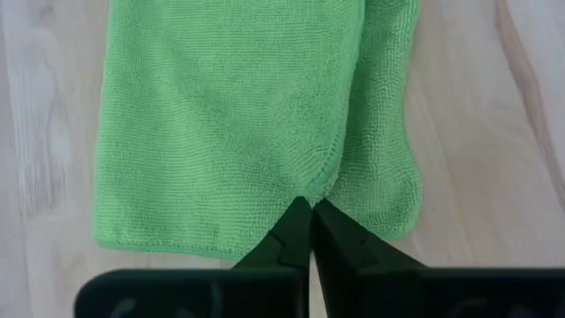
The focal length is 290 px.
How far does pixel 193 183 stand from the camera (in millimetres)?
163

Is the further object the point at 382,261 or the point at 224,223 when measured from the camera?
the point at 224,223

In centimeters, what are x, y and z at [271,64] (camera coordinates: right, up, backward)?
(-0.8, 5.8, -16.8)

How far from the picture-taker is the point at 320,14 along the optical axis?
164mm

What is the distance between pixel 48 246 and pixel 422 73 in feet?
0.88

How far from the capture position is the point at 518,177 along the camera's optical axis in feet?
0.49

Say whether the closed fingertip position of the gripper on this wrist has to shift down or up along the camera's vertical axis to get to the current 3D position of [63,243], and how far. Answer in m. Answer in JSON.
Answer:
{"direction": "down", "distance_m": 0.037}

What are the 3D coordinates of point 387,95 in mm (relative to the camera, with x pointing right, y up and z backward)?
(55, 35, -151)

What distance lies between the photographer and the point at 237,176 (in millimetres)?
154

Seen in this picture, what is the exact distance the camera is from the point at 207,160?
16.1 centimetres

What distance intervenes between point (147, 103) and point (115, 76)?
0.03m

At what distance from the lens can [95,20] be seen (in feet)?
0.68

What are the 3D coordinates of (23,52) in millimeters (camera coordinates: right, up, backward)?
(-200, 84, -217)

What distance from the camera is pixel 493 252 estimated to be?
5.84 inches

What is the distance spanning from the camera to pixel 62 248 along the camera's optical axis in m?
0.20

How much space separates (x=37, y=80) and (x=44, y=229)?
0.11 meters

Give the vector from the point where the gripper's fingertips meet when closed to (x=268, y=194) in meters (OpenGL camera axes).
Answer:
(-0.018, 0.002, -0.037)

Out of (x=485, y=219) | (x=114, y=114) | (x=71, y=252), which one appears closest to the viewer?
(x=485, y=219)

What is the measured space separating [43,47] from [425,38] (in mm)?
270

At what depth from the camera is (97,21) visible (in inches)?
8.17

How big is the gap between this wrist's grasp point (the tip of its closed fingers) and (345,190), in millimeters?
47

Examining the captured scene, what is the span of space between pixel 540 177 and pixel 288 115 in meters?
0.14

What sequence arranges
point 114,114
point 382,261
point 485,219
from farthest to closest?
point 114,114, point 485,219, point 382,261

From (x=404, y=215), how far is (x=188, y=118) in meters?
0.13

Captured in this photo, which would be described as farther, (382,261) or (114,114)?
(114,114)

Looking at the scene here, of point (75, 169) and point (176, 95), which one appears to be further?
point (75, 169)

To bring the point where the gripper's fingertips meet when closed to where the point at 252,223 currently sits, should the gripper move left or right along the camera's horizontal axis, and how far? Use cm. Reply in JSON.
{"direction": "left", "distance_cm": 2.6}
